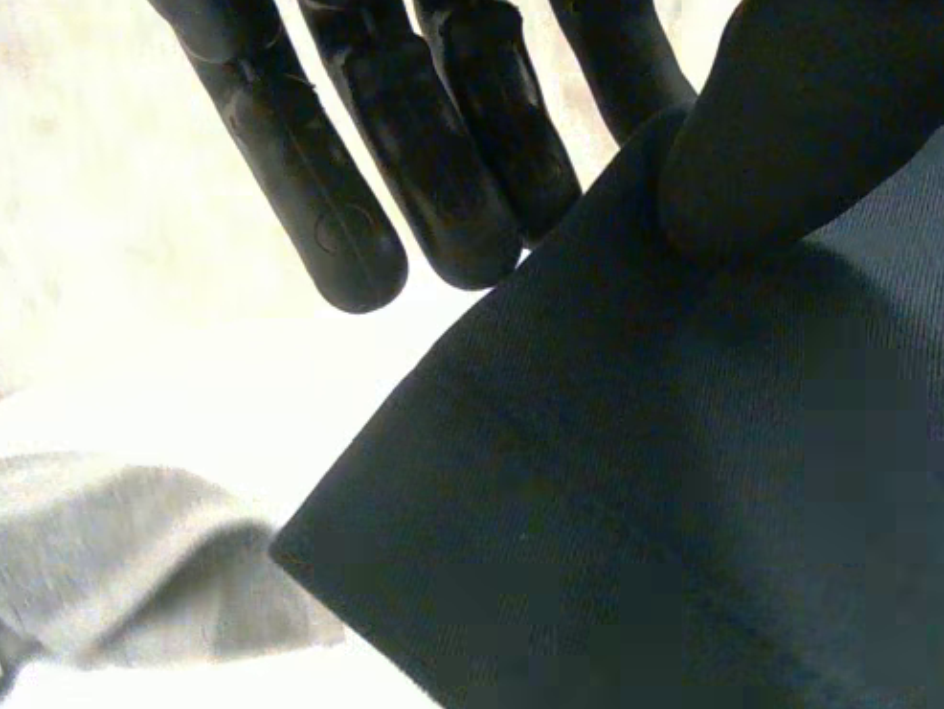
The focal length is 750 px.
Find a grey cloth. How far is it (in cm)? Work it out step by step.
Position in the image: (119, 556)
Edge pixels: (135, 464), (147, 665)
Span in the image = sqrt((147 - 135)**2 + (665 - 464)**2) = 201 px
True span ~ 9.1 cm
Depth = focal length * true span / span in the image = 750 * 9.1 / 201 = 34.0 cm
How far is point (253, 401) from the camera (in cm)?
55.8
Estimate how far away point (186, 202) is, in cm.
62.7
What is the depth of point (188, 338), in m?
0.67
